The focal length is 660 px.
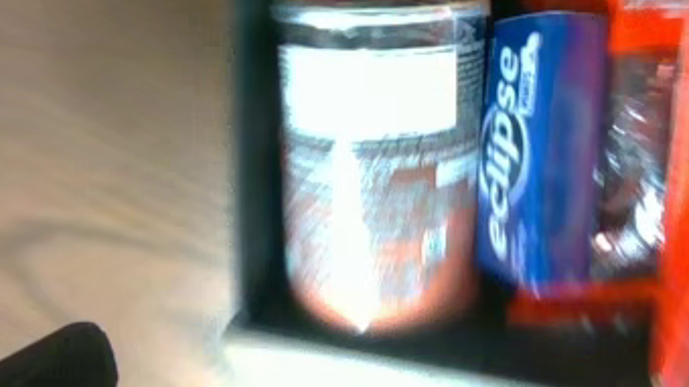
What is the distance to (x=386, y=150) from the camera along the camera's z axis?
0.610 ft

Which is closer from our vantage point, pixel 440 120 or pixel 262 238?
pixel 440 120

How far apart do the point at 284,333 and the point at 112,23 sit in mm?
159

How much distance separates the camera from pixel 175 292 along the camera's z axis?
0.325 meters

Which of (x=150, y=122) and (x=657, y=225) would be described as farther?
(x=150, y=122)

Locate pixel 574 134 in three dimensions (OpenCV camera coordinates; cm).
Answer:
(6.4, -1.6, 17.6)

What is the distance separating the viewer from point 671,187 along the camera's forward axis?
16.7cm

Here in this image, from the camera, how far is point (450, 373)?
0.195 m

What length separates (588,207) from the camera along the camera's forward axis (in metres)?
0.180

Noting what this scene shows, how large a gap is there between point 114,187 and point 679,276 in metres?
0.246

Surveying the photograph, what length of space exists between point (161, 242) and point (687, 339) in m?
0.233

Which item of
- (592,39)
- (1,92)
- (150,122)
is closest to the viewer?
(592,39)

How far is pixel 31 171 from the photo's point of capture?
1.079ft

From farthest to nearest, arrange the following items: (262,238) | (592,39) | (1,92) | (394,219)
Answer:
(1,92)
(262,238)
(394,219)
(592,39)

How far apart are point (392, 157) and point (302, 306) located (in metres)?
0.063

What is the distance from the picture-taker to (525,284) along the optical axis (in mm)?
185

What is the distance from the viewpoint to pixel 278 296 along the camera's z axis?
224mm

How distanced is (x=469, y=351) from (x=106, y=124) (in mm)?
194

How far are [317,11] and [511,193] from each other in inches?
2.98

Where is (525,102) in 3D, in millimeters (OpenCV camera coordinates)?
(52, -26, 181)

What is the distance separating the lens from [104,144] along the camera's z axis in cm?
31.0

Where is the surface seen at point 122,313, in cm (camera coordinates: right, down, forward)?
(-10.6, 5.7, 34.0)
